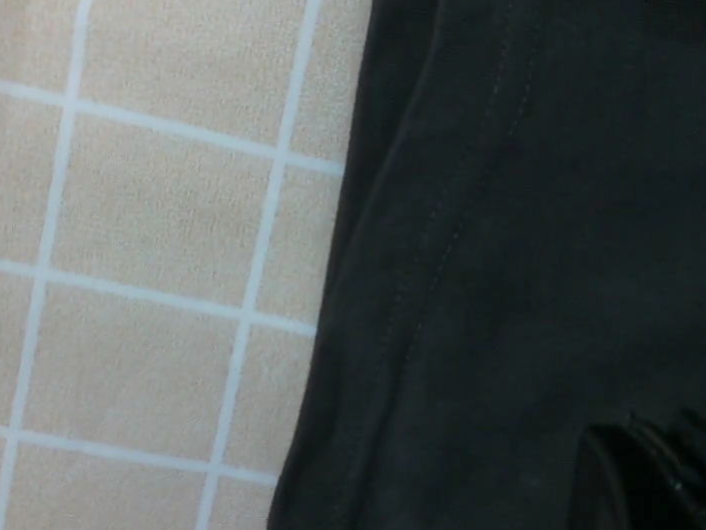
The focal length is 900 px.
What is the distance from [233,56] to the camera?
19.1cm

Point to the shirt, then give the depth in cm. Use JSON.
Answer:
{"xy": [659, 195], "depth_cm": 19.3}

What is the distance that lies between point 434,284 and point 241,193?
0.152ft

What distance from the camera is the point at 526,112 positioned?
19.0 cm

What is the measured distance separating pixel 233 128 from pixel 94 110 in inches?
1.18

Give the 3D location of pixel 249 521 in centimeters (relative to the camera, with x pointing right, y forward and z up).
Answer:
(-2.5, 21.6, -6.2)

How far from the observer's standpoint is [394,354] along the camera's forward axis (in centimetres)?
20.2

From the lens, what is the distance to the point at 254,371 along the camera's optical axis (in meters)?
0.207

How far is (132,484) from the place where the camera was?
212 millimetres

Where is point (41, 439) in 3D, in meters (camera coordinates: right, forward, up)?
(-0.073, 0.209, -0.041)

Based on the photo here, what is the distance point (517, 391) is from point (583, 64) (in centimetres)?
7.1

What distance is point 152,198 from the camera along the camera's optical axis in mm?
197

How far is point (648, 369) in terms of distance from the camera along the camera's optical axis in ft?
0.650

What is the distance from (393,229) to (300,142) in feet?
0.090

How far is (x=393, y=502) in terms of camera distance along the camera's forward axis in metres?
0.208
